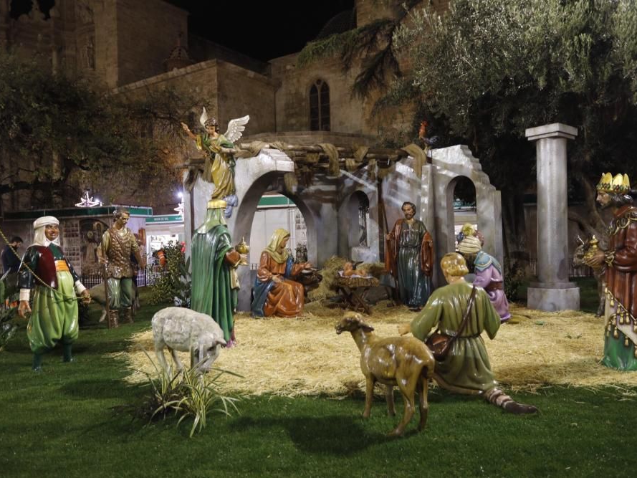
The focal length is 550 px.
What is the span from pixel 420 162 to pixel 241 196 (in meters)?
3.89

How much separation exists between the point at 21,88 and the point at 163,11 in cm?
1700

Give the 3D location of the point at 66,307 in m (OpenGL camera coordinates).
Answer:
(-2.96, -0.81, -6.58)

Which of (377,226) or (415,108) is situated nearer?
(377,226)

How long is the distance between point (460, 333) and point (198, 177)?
711cm

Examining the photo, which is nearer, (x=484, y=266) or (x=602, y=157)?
(x=484, y=266)

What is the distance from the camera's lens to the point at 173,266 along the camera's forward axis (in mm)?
12635

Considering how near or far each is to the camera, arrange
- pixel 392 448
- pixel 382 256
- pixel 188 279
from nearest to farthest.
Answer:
pixel 392 448, pixel 188 279, pixel 382 256

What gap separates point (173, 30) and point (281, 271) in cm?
2561

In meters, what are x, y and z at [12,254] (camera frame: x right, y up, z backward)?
(-3.89, -0.19, -7.13)

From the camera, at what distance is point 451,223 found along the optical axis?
37.8ft

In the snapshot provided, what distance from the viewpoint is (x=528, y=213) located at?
19.9m

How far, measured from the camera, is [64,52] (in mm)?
31200

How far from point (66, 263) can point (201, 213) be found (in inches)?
140

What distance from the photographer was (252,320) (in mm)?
9579

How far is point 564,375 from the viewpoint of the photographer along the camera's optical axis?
215 inches

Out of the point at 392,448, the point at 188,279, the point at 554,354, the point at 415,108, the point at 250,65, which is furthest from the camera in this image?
the point at 250,65

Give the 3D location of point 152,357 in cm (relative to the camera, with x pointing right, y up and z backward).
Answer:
(-209, -149, -702)

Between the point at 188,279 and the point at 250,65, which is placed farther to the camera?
the point at 250,65

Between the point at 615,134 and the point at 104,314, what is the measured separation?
38.8 feet

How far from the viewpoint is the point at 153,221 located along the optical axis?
1999 centimetres

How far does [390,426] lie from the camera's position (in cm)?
415

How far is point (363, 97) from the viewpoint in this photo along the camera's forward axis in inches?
722
